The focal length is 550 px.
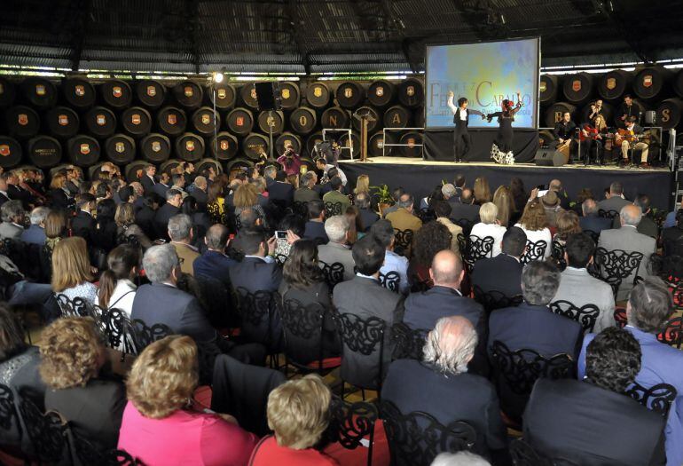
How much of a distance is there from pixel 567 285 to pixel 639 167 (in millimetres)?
8818

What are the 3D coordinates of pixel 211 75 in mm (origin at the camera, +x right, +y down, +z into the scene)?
(-3725, -4500, 15812)

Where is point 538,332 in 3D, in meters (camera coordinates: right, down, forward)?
(1.06, 0.54, 2.97)

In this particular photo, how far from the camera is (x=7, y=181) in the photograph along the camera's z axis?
994cm

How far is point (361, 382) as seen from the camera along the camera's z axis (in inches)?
138

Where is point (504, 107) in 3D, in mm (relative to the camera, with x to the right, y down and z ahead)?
(3545, -2724, 12016)

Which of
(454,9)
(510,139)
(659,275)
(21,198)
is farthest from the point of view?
(454,9)

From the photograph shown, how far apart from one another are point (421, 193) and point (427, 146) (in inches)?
82.7

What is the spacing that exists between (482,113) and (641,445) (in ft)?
40.5

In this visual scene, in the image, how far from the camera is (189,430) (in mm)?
2076

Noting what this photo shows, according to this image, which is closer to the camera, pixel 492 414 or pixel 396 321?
pixel 492 414

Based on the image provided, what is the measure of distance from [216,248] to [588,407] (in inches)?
130

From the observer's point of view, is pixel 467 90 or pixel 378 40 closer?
pixel 467 90

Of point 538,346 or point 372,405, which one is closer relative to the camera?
point 372,405

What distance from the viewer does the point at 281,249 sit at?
541 cm

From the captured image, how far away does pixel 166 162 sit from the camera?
15.0m

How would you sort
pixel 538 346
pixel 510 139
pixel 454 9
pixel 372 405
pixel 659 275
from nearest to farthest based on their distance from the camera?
1. pixel 372 405
2. pixel 538 346
3. pixel 659 275
4. pixel 510 139
5. pixel 454 9

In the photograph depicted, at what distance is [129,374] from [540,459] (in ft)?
5.12

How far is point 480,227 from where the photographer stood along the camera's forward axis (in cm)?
568

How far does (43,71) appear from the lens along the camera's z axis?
14.4 m

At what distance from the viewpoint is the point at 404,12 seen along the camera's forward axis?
15.8 metres

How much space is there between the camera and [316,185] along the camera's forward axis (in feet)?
32.4

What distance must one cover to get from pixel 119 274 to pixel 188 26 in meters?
13.7
